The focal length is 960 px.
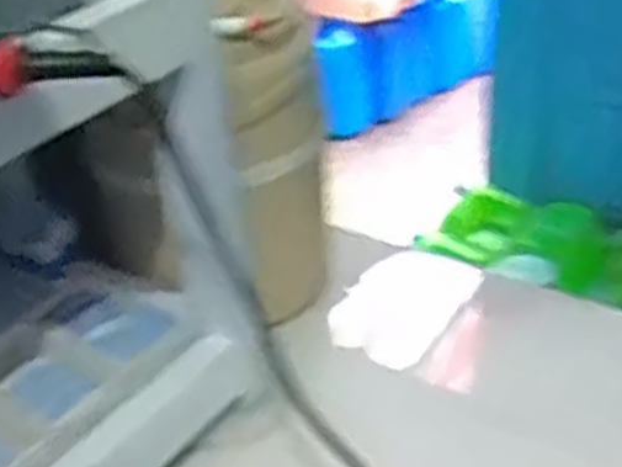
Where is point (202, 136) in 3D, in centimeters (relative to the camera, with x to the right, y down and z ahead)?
(-7.9, -7.1, 69.9)

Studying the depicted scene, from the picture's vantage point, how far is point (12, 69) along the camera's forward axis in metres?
0.437

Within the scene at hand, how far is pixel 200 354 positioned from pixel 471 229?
4.292 ft

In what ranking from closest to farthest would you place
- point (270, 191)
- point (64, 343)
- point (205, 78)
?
1. point (205, 78)
2. point (64, 343)
3. point (270, 191)

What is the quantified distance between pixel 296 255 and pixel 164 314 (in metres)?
0.181

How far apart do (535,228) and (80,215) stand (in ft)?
4.344

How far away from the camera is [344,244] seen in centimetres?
106.7

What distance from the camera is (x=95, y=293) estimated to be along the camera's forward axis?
783mm

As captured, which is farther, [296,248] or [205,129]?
[296,248]

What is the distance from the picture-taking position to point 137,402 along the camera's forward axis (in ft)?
2.571

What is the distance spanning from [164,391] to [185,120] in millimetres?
229

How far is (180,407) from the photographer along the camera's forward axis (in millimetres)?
780

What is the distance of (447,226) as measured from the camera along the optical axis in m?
1.997

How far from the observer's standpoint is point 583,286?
1970 mm

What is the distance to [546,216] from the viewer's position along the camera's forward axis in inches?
77.18

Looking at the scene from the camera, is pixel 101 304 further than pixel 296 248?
No

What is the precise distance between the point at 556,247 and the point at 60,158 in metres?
1.361

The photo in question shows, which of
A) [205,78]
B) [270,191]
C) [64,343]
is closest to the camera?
[205,78]

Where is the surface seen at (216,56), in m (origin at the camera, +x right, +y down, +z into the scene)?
(-0.064, -0.120, 0.654)

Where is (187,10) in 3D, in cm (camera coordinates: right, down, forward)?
(-8.1, -14.6, 63.5)

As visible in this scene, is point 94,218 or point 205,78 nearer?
point 205,78

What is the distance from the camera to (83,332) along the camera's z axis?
30.92 inches

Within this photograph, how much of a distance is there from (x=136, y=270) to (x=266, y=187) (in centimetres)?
13.7
